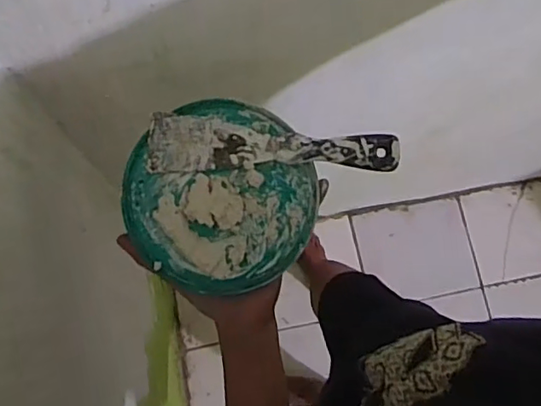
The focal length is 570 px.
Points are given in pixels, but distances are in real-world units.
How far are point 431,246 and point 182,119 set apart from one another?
3.828 feet

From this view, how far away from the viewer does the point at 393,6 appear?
463 millimetres

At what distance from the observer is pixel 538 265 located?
1.52 meters

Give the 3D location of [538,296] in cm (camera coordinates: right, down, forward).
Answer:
(71.3, 24.8, 150.1)

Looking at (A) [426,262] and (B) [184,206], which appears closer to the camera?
(B) [184,206]

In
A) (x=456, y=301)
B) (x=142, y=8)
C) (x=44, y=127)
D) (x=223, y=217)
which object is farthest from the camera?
(x=456, y=301)

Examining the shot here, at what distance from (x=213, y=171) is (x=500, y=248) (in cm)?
126.4

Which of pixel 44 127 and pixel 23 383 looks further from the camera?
pixel 44 127

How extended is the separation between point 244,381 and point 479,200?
125.0 cm

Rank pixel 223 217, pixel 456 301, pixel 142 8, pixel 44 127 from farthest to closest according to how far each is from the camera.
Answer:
pixel 456 301
pixel 44 127
pixel 223 217
pixel 142 8

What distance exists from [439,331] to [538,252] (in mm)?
1324

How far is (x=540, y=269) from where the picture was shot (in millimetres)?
1518

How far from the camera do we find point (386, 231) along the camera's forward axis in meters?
1.50

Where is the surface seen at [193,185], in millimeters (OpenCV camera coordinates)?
(-63, -14, 463)

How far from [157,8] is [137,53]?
2.91 inches

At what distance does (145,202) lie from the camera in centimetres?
46.7

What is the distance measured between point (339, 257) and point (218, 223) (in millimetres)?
1067

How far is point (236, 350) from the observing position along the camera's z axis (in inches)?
18.98

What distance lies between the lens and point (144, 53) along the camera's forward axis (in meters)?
0.48

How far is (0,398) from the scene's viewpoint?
38.8 cm

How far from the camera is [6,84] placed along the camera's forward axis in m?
0.47

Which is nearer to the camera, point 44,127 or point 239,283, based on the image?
point 239,283

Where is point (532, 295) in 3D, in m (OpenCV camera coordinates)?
(0.696, 0.245, 1.499)
